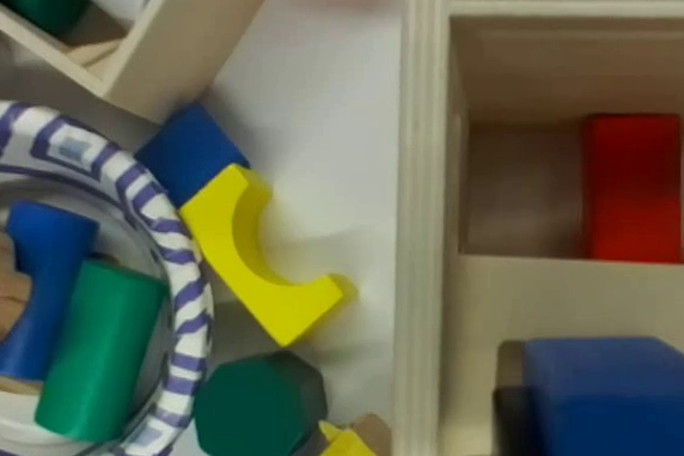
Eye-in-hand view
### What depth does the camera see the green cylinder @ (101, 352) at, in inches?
11.8

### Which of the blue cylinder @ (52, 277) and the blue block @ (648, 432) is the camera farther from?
blue cylinder

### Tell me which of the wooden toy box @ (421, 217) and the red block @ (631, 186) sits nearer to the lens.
wooden toy box

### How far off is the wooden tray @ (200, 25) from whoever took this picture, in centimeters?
28.6

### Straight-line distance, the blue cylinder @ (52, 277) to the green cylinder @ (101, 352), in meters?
0.030

